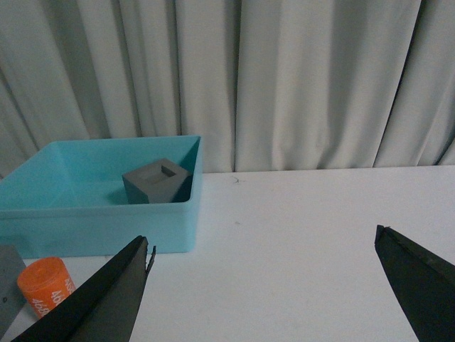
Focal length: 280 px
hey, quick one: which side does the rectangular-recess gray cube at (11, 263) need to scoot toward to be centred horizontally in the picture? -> right
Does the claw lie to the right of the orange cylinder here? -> yes
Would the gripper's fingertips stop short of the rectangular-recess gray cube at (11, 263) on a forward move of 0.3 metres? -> no
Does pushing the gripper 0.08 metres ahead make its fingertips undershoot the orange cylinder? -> yes
